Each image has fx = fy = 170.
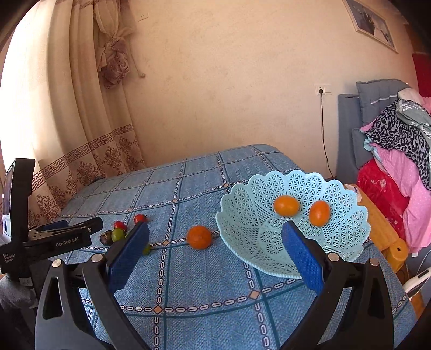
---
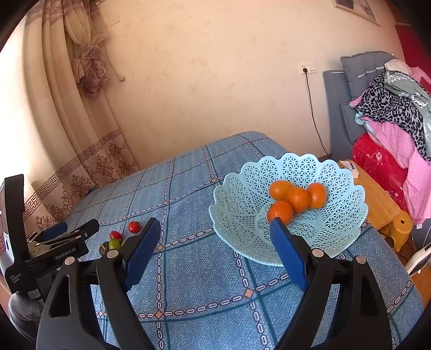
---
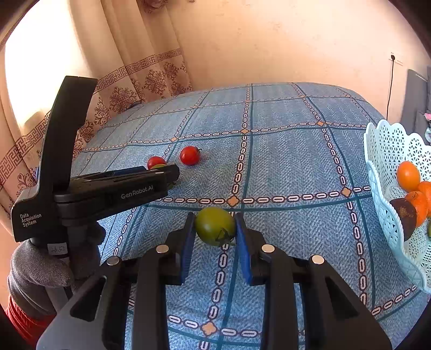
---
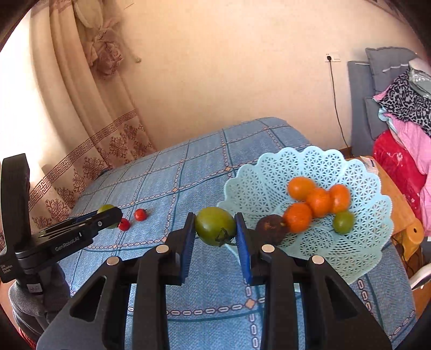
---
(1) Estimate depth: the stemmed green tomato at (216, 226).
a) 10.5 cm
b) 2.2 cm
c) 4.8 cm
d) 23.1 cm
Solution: a
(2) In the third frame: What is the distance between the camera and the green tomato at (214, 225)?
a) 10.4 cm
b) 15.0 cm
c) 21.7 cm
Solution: a
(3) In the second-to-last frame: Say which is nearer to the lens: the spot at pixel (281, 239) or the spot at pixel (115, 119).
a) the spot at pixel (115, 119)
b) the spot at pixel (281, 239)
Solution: b
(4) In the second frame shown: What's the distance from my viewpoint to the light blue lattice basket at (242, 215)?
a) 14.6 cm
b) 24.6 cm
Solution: b
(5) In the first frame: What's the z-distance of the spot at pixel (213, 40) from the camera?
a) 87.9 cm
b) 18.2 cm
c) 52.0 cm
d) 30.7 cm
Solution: a
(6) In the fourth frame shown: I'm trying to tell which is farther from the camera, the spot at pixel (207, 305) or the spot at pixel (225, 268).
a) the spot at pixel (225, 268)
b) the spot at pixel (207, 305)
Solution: a
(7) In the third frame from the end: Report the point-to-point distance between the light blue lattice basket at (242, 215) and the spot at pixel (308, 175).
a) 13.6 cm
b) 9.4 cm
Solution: a
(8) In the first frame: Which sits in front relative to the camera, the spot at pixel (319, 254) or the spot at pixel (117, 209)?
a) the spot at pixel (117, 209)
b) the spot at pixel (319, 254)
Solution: b
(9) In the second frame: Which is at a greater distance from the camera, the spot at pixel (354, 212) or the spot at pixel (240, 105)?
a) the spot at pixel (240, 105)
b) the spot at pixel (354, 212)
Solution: a
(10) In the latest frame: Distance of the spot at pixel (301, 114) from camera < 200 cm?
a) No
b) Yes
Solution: b
